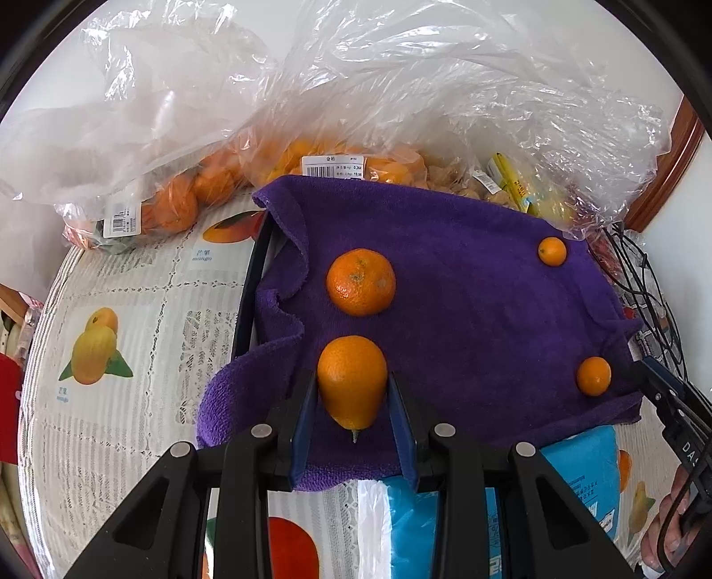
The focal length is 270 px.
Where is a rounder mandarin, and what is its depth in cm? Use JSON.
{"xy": [361, 282], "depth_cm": 15.6}
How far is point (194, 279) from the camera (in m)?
0.179
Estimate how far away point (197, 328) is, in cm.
16.1
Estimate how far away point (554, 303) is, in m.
0.212
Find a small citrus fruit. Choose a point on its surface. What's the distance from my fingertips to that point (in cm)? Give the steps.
Where the fingertips would meet: at (350, 380), depth ≈ 13.1 cm
Small citrus fruit: at (352, 383), depth ≈ 10.4 cm
Ahead = object depth - fingertip depth = 10.4 - 13.1 = -2.7 cm
Right of the fingertips ≈ 0.1 cm
Down from the fingertips ≈ -0.6 cm
Distance = sqrt(ahead^2 + right^2 + down^2) = sqrt((-2.7)^2 + 0.1^2 + (-0.6)^2) = 2.8 cm
